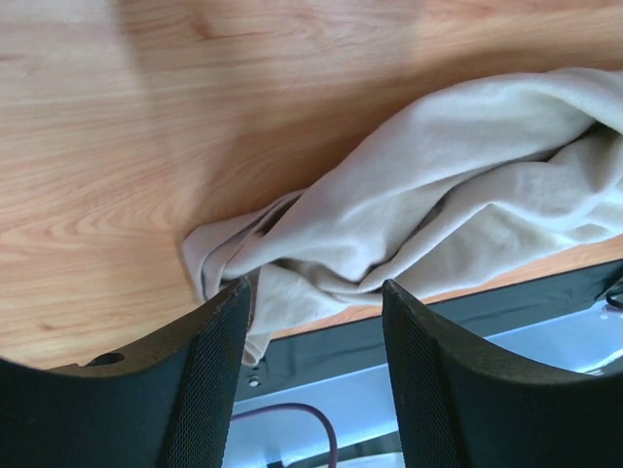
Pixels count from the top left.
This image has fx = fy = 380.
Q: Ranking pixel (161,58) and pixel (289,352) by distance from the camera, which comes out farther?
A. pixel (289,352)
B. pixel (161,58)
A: A
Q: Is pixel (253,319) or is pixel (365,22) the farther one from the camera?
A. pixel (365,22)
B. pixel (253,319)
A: B
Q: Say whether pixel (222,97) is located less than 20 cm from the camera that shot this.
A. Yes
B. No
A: A
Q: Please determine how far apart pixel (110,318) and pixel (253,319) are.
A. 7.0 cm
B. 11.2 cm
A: B
